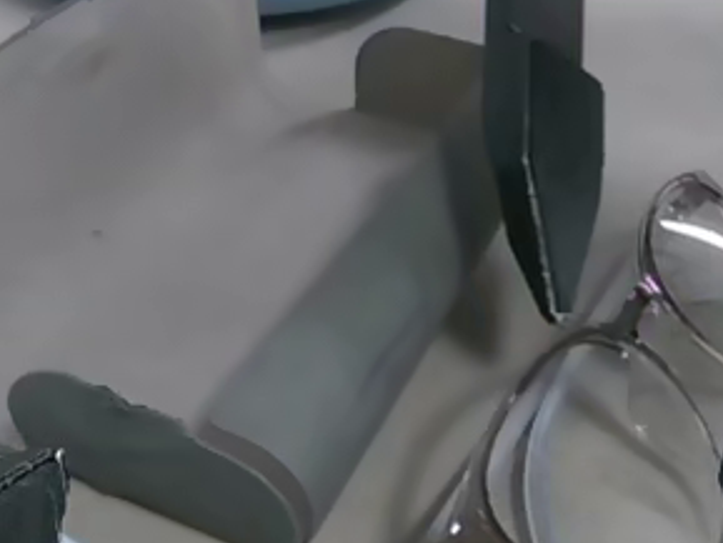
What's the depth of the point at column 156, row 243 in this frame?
The depth is 21.8 centimeters.
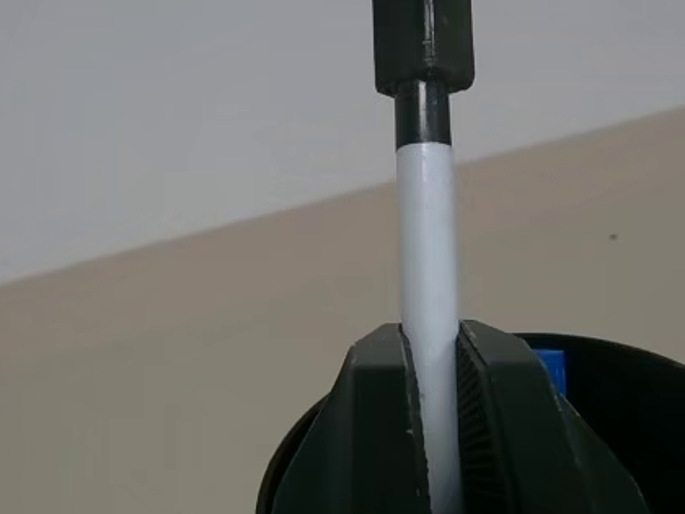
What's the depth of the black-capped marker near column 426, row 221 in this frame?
The depth is 9.4 centimeters.
